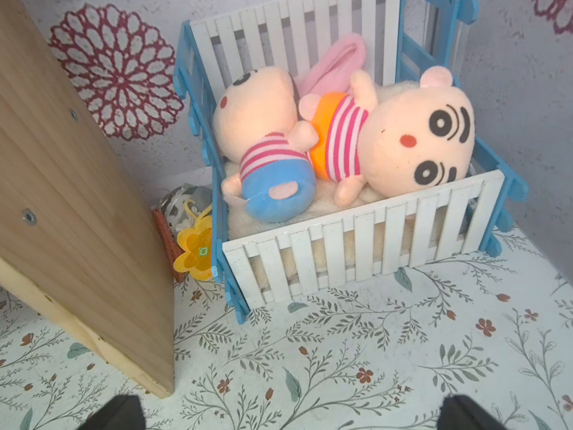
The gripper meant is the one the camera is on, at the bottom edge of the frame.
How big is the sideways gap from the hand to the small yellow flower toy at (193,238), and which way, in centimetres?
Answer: left by 11.7 centimetres
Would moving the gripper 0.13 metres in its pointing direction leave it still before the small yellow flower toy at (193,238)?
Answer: yes
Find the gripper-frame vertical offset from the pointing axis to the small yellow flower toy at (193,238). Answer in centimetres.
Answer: down by 8.9 centimetres
